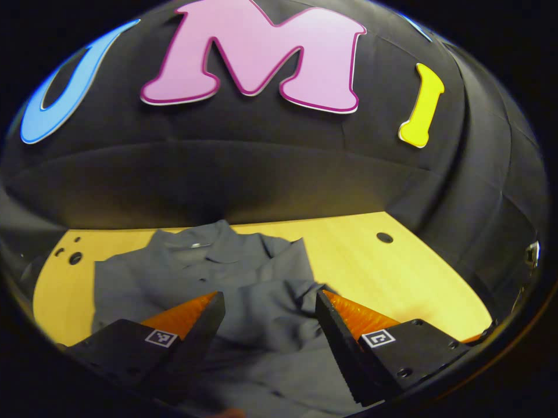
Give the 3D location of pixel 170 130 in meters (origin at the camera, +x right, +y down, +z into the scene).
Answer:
(-0.167, -0.141, 0.232)

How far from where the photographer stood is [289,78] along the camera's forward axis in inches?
8.51

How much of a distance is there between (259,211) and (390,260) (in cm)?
34.7

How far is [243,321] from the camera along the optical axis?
235 millimetres

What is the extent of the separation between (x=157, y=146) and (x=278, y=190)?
257 millimetres

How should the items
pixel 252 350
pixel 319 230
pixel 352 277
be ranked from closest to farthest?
pixel 252 350 < pixel 352 277 < pixel 319 230

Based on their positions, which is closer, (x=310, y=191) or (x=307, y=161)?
(x=307, y=161)

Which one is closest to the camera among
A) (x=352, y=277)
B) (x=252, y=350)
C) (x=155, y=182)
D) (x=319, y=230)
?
(x=252, y=350)

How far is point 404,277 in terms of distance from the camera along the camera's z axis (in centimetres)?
32.1

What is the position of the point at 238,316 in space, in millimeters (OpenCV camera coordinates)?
(-63, 192, 243)

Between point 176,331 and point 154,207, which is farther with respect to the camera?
point 154,207

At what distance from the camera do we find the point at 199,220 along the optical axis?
40.5cm

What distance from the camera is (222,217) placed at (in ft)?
1.371

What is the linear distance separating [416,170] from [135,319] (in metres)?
0.796

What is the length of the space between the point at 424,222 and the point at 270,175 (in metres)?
0.691

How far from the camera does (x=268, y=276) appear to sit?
330 millimetres

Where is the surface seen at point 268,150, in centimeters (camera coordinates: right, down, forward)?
(-1.7, -11.6, 30.8)

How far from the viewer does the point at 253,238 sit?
0.417m

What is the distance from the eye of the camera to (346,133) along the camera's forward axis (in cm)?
31.4

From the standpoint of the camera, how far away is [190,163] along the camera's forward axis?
288 millimetres

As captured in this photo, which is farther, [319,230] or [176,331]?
[319,230]

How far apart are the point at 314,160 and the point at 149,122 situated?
1.007ft

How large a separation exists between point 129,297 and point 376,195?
665mm
